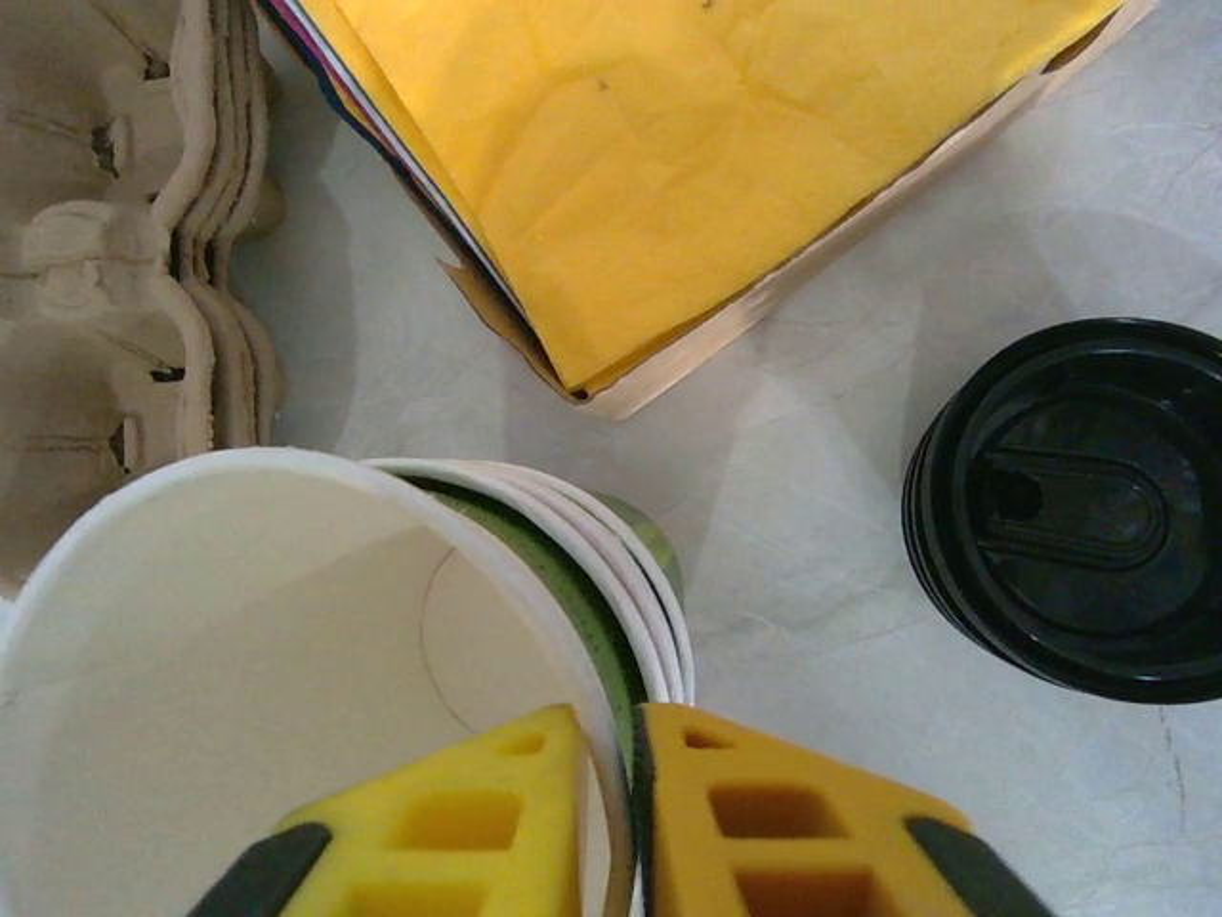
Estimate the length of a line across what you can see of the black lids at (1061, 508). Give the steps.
True span ≈ 8.7 cm
Edges: (1061, 325), (1061, 684)
Apparent span = 684 − 325 = 359 px
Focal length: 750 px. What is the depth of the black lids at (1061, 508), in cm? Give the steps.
Depth = focal length × true span / apparent span = 750 × 8.7 / 359 = 18.2 cm
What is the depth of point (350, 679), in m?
0.15
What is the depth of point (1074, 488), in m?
0.19
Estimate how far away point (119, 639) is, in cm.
10.9
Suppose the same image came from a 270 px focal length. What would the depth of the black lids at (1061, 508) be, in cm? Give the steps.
Depth = focal length × true span / apparent span = 270 × 8.7 / 359 = 6.5 cm
